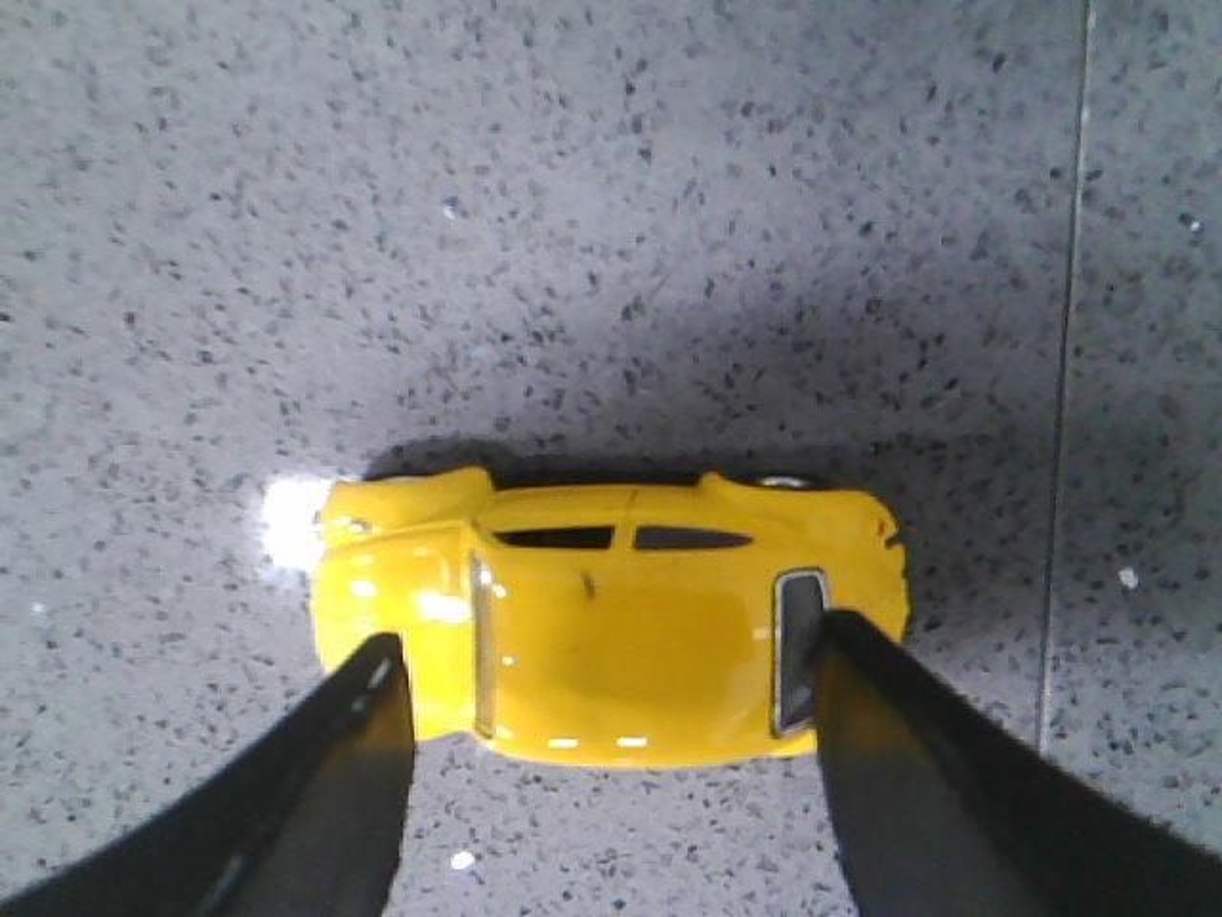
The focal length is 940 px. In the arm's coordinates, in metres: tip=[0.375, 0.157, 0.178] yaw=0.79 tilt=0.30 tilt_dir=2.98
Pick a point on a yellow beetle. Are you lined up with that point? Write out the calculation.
Yellow beetle: at (608, 625)
Spot straight below the gripper: (656, 631)
Error right in the picture ≈ -0.006 m
Error up in the picture ≈ 0.001 m
Picture right, in the arm's axes = (cos(yaw), sin(yaw)) = (cos(0.79), sin(0.79)) = (0.704, 0.710)
Picture up, in the arm's axes = (-sin(yaw), cos(yaw)) = (-0.710, 0.704)
Move = error right × picture right + error up × picture up = -0.006 × (0.704, 0.710) + 0.001 × (-0.710, 0.704) = (-0.005, -0.004) m
New position = tip + move = (0.375, 0.157) + (-0.005, -0.004) = (0.370, 0.153) m
Distance to move = √((-0.005)² + (-0.004)²) = 0.006 m
Lined up (within 0.02 m)? 0.006 < 0.02, so yes
